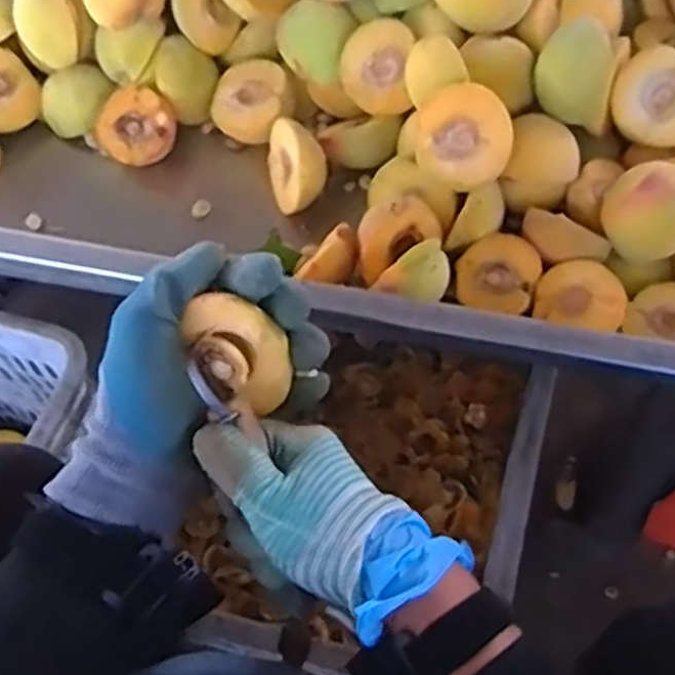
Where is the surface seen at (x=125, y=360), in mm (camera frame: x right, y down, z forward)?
(-100, 12, 374)

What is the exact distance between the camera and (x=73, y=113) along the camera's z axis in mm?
632

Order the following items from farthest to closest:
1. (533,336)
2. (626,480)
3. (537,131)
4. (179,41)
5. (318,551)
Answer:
(626,480)
(179,41)
(537,131)
(533,336)
(318,551)

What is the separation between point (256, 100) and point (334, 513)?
0.368 m

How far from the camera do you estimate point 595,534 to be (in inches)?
30.86

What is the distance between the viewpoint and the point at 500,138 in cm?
48.4

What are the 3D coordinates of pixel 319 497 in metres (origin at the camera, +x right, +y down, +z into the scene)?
(-0.008, 0.076, 0.351)

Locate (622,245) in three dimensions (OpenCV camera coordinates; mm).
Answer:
(182, -58, 481)

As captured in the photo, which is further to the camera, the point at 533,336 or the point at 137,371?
the point at 533,336

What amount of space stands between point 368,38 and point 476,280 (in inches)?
7.36

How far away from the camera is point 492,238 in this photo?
509mm

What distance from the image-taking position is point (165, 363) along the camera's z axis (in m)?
0.375

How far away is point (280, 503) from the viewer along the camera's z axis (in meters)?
0.351

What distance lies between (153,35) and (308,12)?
11.9cm

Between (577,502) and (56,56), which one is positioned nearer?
(56,56)

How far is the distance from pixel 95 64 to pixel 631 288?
439 mm

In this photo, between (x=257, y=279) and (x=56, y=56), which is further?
(x=56, y=56)

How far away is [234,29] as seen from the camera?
62.9 cm

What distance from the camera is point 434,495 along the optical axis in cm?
71.1

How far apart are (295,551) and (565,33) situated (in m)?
0.362

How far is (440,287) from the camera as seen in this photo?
0.489m

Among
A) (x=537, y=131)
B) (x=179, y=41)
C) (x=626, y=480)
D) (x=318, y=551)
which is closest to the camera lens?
(x=318, y=551)

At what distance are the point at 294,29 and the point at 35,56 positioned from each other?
0.208m
